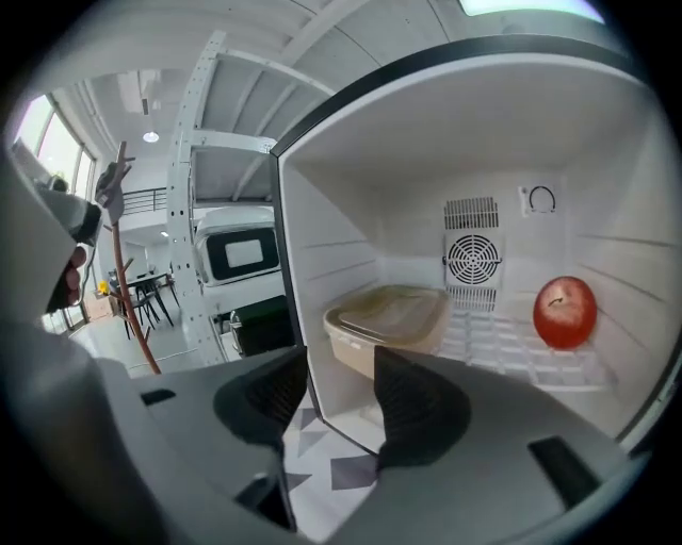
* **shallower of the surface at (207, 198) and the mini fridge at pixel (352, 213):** The mini fridge at pixel (352, 213).
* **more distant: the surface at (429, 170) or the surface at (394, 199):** The surface at (394, 199).
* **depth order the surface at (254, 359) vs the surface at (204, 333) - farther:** The surface at (204, 333).
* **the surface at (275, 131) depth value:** 78.0 centimetres.
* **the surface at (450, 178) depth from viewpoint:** 21.6 centimetres.
